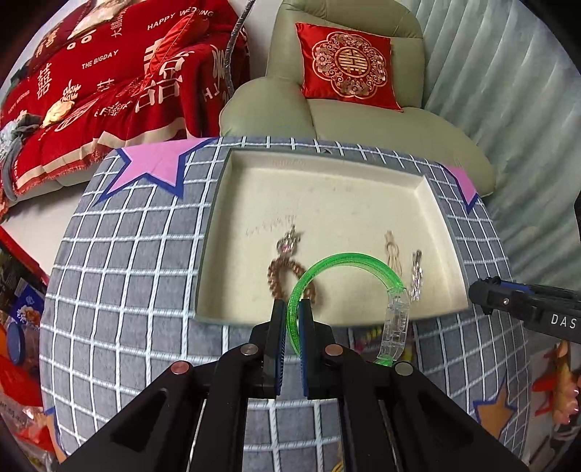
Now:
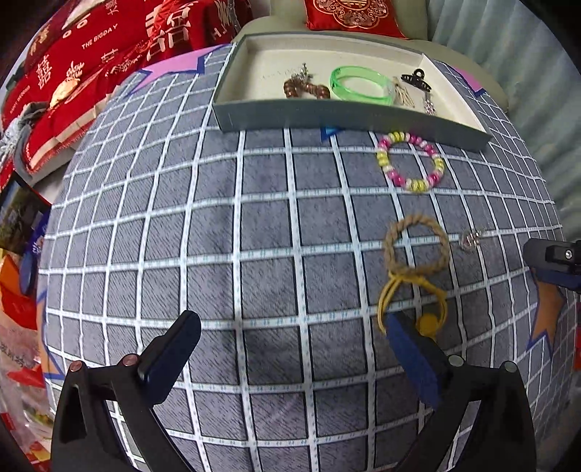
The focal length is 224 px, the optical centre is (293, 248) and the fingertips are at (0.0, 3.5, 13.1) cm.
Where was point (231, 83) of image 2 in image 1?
[210, 261]
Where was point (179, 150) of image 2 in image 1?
[164, 334]
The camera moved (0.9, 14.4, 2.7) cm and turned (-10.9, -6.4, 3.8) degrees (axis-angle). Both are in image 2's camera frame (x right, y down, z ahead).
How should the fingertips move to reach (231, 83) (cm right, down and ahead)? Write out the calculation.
Match in image 1: (210, 261)
Lens distortion: too large to triangulate
Estimated depth ≈ 18.4 cm
Right of the camera ≈ -6.5 cm
Down from the camera ≈ -17.6 cm
Offset = (right, down, depth) − fingertips = (-6.5, -17.6, 18.4) − (0.0, 3.5, 13.1) = (-6.5, -21.1, 5.3) cm
Between the fingers? no
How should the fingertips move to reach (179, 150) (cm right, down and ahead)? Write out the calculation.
Match in image 1: (164, 334)
Lens distortion: too large to triangulate
Estimated depth ≈ 17.4 cm
Right of the camera ≈ -10.5 cm
Down from the camera ≈ -9.1 cm
Offset = (right, down, depth) − fingertips = (-10.5, -9.1, 17.4) − (0.0, 3.5, 13.1) = (-10.5, -12.6, 4.3) cm
Between the fingers? no
